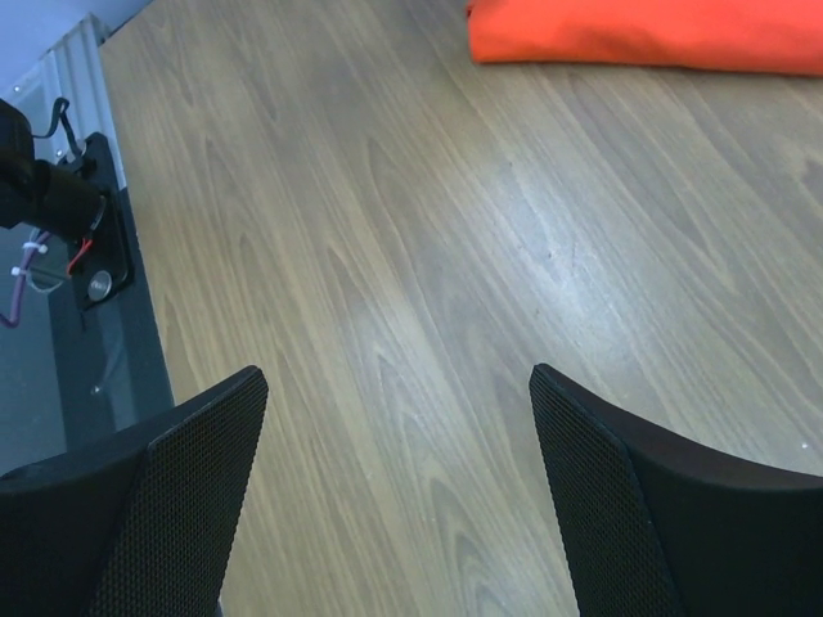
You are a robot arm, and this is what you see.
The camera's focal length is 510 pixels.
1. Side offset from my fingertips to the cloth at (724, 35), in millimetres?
186 mm to the right.
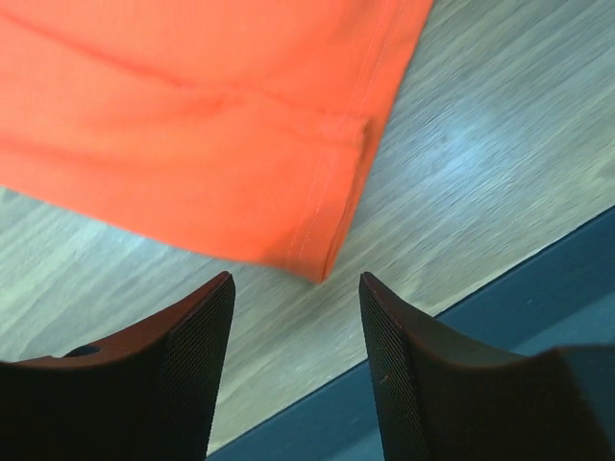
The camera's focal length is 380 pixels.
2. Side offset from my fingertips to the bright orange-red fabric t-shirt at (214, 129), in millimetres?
38 mm to the left.
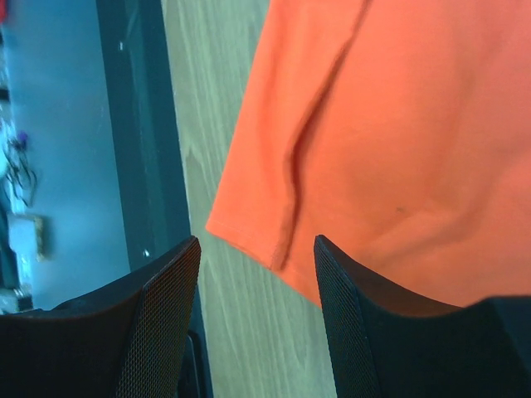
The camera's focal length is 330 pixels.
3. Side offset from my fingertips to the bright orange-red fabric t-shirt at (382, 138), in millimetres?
77 mm to the right.
